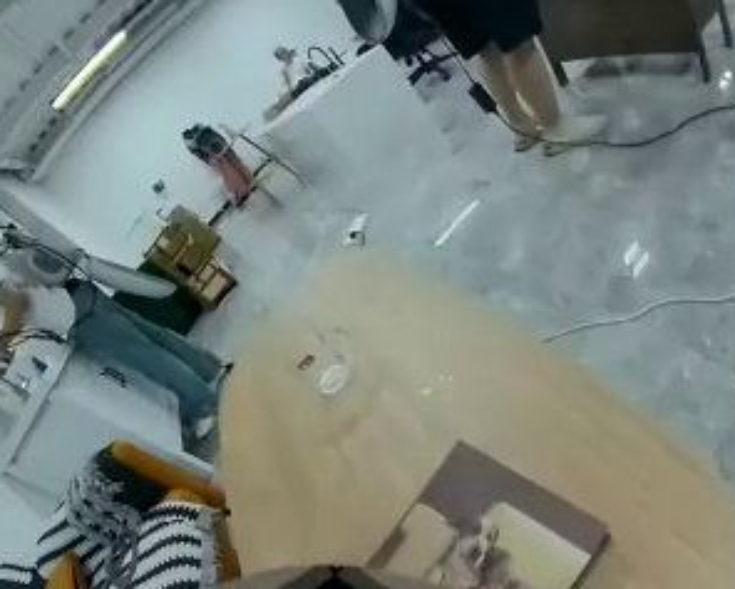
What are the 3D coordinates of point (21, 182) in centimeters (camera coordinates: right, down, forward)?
(-399.0, -155.5, 353.0)

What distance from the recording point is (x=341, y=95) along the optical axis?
2.478 metres

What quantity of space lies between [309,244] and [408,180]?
71.0cm

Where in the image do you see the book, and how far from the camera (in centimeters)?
(495, 545), 25.5 centimeters

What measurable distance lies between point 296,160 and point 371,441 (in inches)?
128.87

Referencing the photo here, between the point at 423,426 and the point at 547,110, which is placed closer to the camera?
the point at 423,426

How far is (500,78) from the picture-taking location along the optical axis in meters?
1.380

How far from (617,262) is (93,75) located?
521.4 centimetres

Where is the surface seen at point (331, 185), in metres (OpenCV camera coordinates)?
(-0.264, -0.831, 2.892)

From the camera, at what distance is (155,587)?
0.578m

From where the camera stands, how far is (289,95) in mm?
4018

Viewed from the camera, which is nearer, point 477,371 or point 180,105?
point 477,371

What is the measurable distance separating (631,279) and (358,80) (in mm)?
2250

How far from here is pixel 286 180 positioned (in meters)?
3.946

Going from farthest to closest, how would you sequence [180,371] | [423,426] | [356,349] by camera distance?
[180,371], [356,349], [423,426]

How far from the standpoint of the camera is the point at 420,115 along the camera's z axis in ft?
8.858

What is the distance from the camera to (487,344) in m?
0.440

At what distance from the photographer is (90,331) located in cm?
132.9
